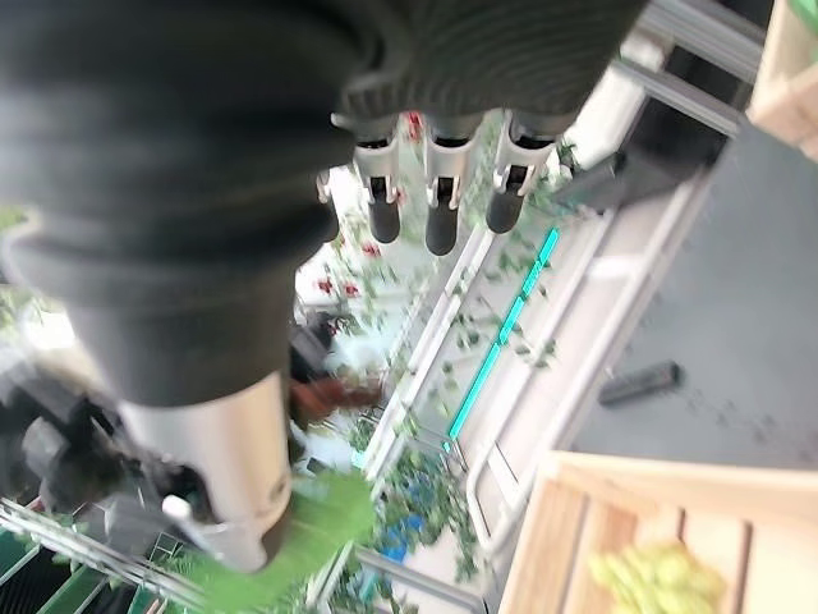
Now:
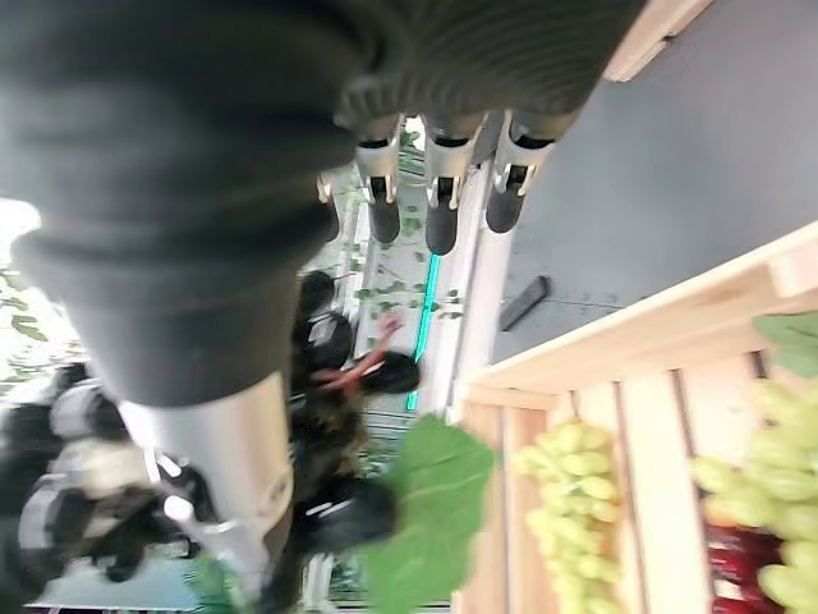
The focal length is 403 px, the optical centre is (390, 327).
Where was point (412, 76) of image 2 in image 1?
on the gripper
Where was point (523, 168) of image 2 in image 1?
on the gripper
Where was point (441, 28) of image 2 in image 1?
on the gripper
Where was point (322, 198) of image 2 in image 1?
on the gripper
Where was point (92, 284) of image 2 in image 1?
on the gripper
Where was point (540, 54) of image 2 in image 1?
on the gripper
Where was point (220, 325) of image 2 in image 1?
on the gripper
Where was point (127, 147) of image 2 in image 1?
on the gripper
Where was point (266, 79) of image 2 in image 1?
on the gripper
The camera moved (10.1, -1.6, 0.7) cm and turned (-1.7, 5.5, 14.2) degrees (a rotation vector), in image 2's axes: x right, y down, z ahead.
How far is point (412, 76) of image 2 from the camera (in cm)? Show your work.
In image 1: it moves with the camera, so can't triangulate
Estimated depth ~ 7.0 cm
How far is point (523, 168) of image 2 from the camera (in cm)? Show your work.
In image 1: it moves with the camera, so can't triangulate
Estimated depth ~ 14.3 cm
